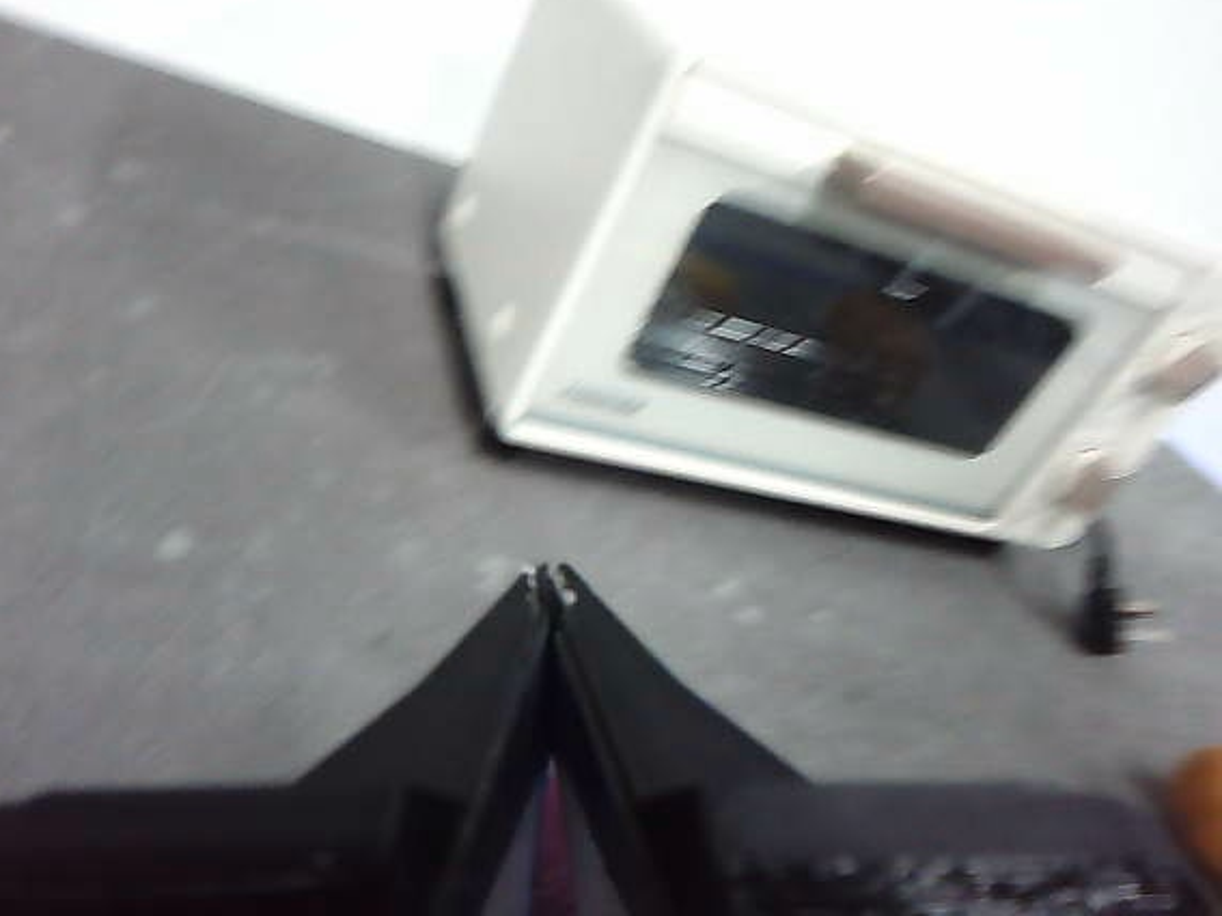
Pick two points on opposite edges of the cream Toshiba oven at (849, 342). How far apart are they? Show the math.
Real span ≈ 39.9 cm
Edge pixels: (469, 163), (1130, 474)
Apparent span = √((1130 − 469)² + (474 − 163)²) = 731 px
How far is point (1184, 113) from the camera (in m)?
0.917
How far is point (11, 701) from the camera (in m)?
0.272
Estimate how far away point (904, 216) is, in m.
0.392
